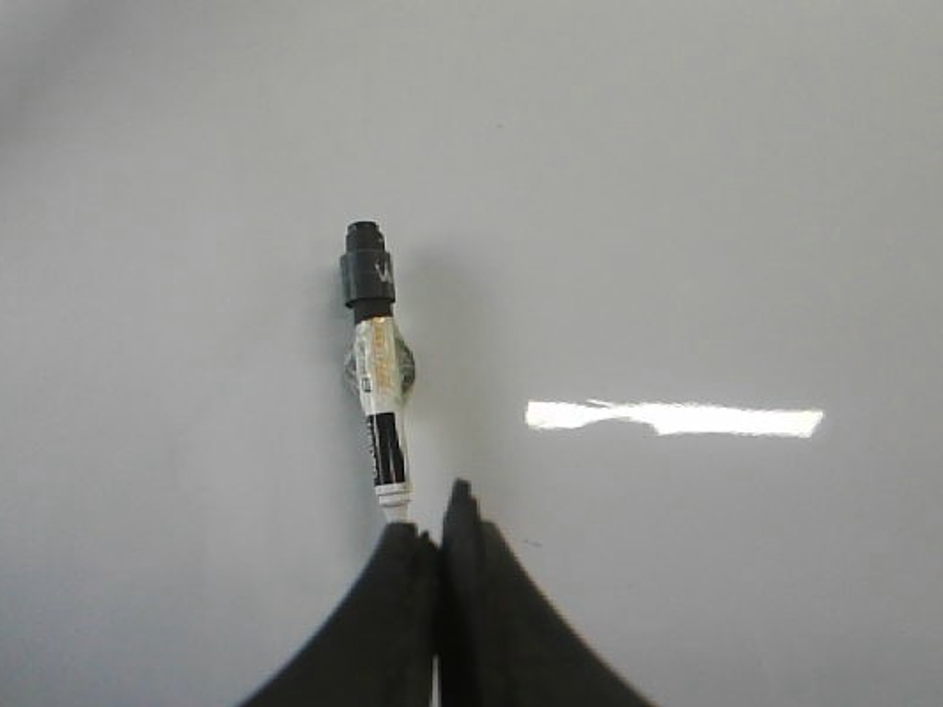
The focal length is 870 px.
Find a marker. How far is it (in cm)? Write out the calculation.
Pixel: (381, 367)
Opposite edges: (349, 227), (410, 499)
Apparent span = √((410 − 349)² + (499 − 227)²) = 279 px
Actual span ≈ 11.4 cm
Depth = focal length × actual span / apparent span = 870 × 11.4 / 279 = 35.5 cm
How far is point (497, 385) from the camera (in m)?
0.374
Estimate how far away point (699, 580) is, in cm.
36.1
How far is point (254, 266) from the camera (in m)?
0.383
